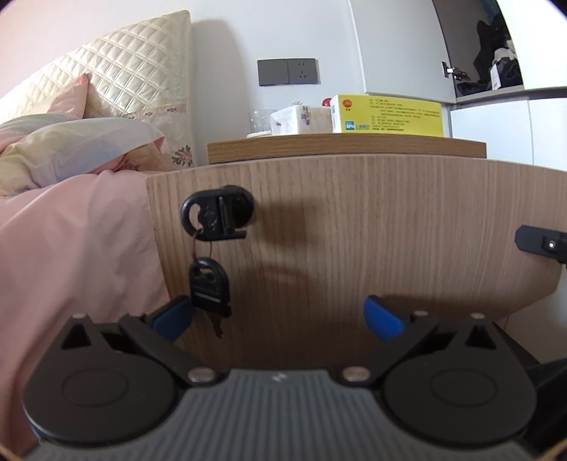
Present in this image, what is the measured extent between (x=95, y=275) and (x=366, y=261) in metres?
0.206

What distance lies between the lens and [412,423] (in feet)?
0.127

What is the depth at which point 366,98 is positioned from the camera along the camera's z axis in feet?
0.967

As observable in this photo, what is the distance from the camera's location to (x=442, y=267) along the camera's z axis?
155mm

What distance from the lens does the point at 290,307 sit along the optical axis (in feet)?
0.512

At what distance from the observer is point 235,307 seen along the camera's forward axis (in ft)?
0.505

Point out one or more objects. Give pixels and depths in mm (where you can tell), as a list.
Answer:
- tissue box (301, 118): 364 mm
- glass (260, 120)
- black key (216, 212): 118 mm
- yellow box (388, 115): 301 mm

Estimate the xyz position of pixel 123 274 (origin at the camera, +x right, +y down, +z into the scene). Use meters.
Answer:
(-0.159, 0.038, 0.228)

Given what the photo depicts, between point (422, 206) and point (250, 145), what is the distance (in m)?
0.208

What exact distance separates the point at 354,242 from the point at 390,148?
8.20 inches

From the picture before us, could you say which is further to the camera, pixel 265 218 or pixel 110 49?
pixel 110 49

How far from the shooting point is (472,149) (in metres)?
0.297

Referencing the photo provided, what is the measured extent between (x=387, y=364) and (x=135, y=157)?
0.686 metres

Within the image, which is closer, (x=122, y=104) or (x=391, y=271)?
(x=391, y=271)

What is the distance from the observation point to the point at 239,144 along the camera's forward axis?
0.287m

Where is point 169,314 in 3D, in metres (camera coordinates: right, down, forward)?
(-0.050, 0.035, 0.108)

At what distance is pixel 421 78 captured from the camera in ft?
2.155

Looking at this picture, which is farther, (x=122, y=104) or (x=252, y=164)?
(x=122, y=104)
